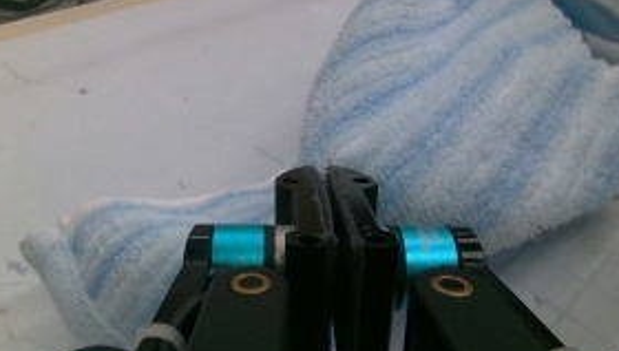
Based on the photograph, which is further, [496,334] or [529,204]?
[529,204]

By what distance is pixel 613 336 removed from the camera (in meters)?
0.17

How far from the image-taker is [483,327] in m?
0.06

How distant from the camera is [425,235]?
86 mm

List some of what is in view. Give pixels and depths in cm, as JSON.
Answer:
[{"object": "light blue striped terry towel", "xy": [489, 109], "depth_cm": 16.5}]

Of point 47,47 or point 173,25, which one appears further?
point 173,25

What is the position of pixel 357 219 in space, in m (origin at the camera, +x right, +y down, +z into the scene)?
(0.008, 0.008, 0.088)

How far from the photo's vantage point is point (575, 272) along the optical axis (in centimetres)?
18.7

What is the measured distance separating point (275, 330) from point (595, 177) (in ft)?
0.47

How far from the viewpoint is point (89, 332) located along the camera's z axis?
12.6cm

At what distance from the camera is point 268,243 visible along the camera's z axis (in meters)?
0.09

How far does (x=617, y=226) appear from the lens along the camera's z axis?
0.21 m

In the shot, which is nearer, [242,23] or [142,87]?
[142,87]

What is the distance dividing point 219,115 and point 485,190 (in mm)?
148

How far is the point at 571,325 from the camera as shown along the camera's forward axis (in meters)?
0.17

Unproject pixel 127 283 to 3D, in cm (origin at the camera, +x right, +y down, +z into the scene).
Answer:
(-4.9, 2.9, 12.4)

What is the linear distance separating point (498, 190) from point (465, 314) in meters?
0.09

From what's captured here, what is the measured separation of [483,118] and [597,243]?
82mm
